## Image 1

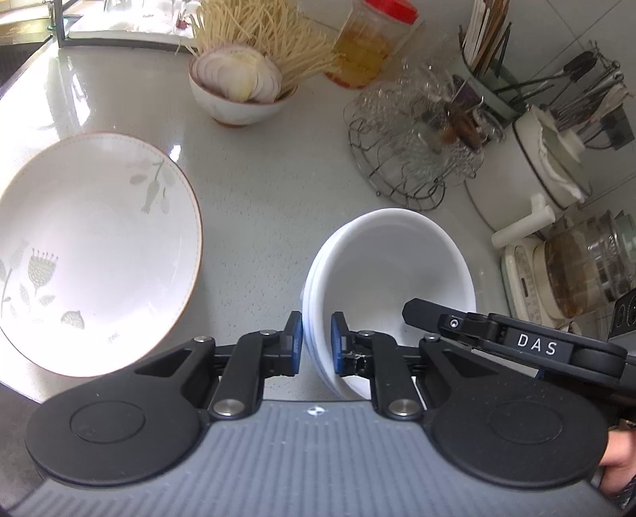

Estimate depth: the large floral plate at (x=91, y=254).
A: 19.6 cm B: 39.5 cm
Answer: A: 19.6 cm
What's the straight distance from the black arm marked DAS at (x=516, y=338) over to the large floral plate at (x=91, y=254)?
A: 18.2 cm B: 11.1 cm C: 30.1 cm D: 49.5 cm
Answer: C: 30.1 cm
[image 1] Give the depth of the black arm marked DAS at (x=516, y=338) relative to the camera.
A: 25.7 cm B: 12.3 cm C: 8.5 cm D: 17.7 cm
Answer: B: 12.3 cm
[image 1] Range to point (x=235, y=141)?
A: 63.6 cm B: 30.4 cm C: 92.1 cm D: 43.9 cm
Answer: B: 30.4 cm
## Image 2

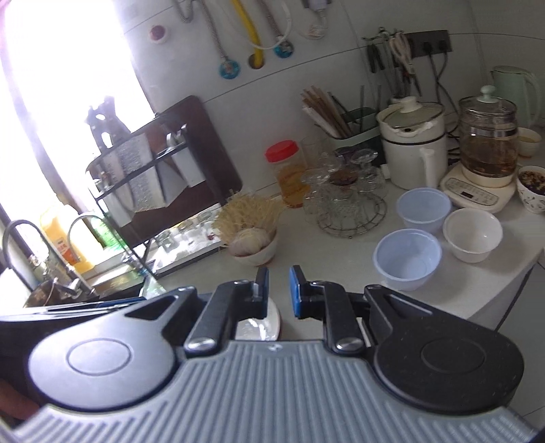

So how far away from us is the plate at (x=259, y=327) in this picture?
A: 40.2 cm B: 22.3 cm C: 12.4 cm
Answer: A: 40.2 cm
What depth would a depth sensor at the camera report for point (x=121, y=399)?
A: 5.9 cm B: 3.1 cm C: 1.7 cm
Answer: B: 3.1 cm
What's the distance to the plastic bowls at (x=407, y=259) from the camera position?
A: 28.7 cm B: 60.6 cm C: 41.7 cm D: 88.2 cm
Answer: C: 41.7 cm
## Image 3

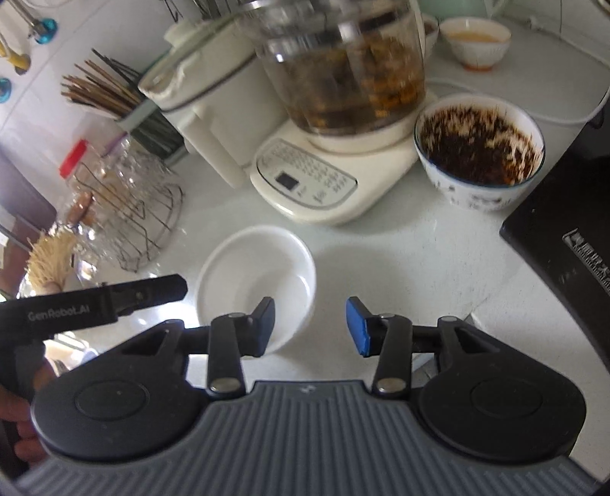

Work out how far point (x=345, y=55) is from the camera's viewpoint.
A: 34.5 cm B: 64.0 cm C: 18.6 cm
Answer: C: 18.6 cm
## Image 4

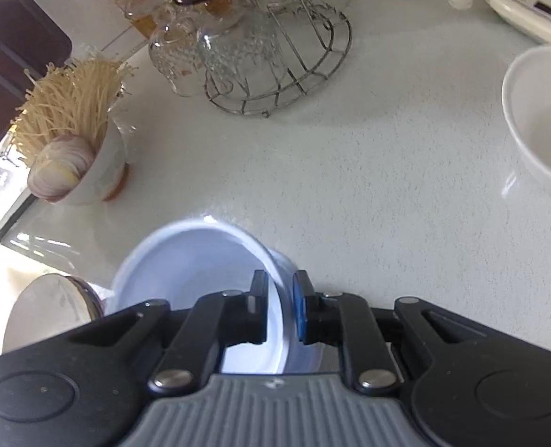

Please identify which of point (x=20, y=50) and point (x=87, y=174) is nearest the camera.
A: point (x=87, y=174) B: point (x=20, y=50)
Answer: A: point (x=87, y=174)
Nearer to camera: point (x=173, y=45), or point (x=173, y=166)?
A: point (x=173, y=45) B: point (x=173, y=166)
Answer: A: point (x=173, y=45)
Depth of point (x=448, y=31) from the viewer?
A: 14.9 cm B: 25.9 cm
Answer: B: 25.9 cm
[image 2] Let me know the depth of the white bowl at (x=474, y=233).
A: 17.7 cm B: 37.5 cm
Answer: B: 37.5 cm
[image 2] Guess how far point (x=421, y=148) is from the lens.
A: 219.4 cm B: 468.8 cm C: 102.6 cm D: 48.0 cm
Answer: D: 48.0 cm
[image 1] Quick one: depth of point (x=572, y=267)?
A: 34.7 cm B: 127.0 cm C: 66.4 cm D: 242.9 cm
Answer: A: 34.7 cm
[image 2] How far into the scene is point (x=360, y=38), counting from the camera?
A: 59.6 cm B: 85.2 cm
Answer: A: 59.6 cm
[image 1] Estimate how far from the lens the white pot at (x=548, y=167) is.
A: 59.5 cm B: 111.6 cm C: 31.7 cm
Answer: C: 31.7 cm
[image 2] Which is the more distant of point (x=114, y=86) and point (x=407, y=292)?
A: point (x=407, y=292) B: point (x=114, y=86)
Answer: B: point (x=114, y=86)
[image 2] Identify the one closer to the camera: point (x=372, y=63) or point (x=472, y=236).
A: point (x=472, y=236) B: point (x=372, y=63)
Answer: A: point (x=472, y=236)
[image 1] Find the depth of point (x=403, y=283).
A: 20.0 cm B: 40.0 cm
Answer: A: 20.0 cm
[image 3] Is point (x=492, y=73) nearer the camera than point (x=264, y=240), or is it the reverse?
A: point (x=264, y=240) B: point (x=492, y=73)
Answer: A: point (x=264, y=240)
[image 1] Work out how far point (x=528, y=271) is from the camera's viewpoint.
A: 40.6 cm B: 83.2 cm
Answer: A: 40.6 cm
